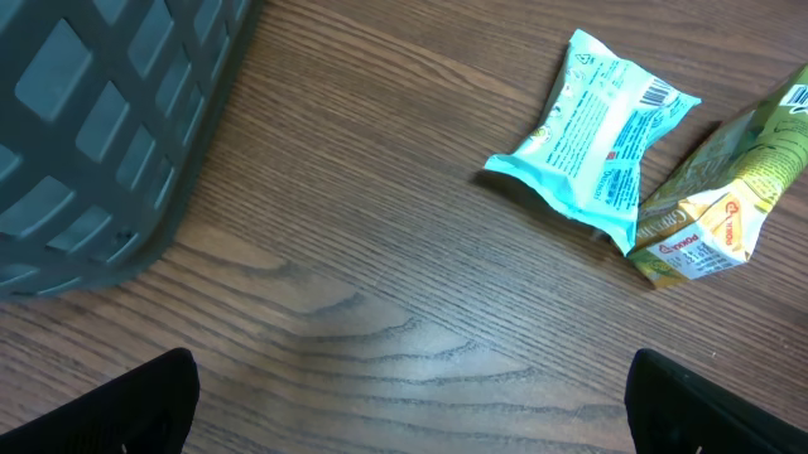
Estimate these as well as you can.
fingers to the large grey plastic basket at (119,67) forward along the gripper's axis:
5.9 centimetres
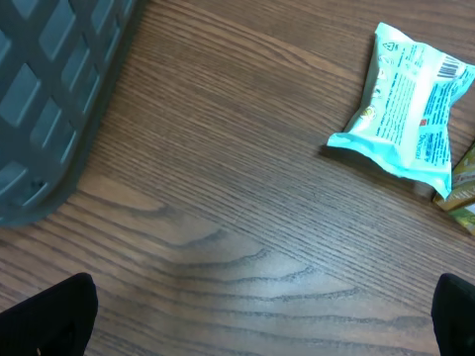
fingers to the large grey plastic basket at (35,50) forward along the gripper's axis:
6.0 centimetres
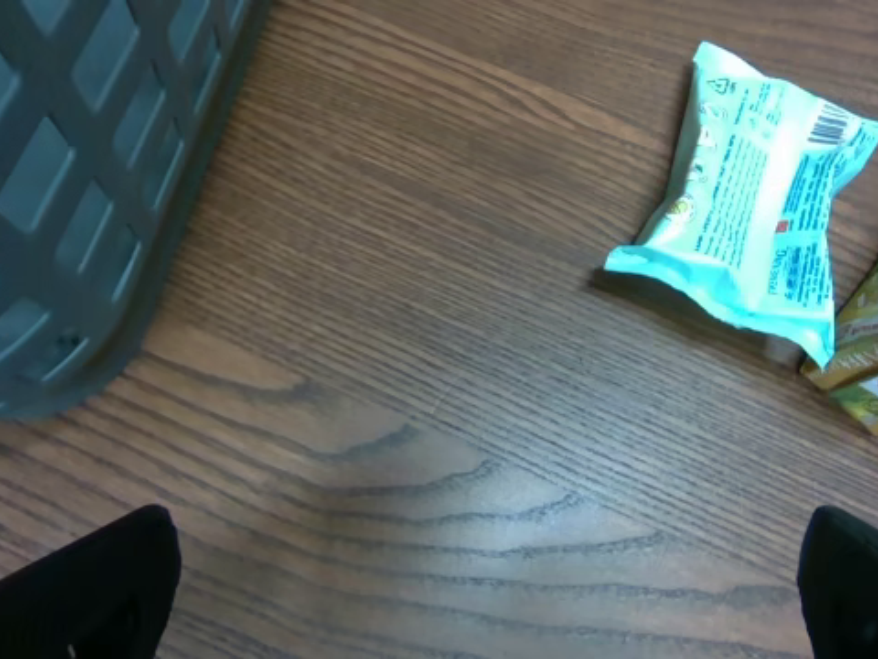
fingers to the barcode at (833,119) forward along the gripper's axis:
18.3 centimetres
